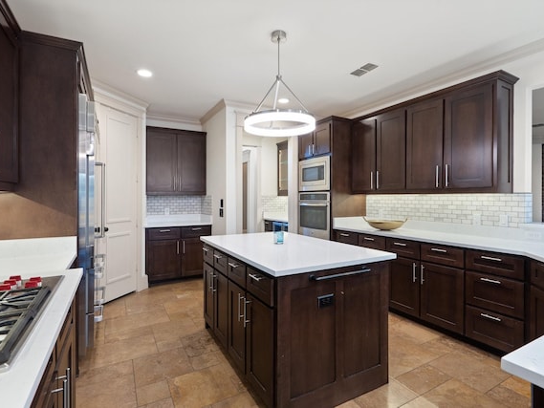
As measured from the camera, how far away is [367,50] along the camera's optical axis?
2.79m

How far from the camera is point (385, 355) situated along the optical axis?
204 cm

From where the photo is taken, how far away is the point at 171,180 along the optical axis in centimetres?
494

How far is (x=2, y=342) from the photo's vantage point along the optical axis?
2.74 ft

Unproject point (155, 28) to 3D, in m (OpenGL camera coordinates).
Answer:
(-0.95, 1.43, -2.46)

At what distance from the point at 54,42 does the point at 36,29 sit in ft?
2.31

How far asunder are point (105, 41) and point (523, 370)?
339 centimetres

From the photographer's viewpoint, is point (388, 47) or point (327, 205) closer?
point (388, 47)

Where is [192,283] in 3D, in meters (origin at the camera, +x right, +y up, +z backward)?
(-1.22, -1.22, -4.64)

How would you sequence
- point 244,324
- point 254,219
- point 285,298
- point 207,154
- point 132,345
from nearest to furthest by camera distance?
point 285,298
point 244,324
point 132,345
point 207,154
point 254,219

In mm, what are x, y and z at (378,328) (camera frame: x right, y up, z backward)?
(715, -836, -1999)

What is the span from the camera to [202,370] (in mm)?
2285

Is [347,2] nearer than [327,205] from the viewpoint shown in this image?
Yes

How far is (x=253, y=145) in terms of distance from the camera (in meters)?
6.21

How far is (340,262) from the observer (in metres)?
1.82

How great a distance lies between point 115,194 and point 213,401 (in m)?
2.87

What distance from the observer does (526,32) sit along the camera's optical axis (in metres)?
2.44

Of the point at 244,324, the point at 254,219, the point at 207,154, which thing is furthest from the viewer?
the point at 254,219

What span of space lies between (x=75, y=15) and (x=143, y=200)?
245 cm

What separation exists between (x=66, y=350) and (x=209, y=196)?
3810 millimetres

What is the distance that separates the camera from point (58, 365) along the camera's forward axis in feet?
3.66

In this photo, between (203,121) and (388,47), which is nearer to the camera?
(388,47)

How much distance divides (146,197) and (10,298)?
399 cm
